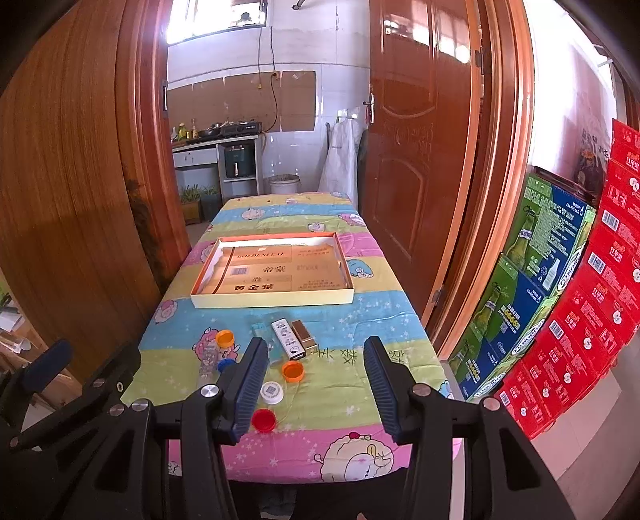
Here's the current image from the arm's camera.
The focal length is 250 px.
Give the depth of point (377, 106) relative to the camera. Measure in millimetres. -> 1041 millimetres.
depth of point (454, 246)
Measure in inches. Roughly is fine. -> 30 inches.
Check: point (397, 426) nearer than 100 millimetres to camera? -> Yes.
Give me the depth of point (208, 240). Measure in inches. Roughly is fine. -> 26 inches.
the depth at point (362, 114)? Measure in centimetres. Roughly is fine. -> 206 centimetres.
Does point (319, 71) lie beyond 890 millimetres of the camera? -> Yes.
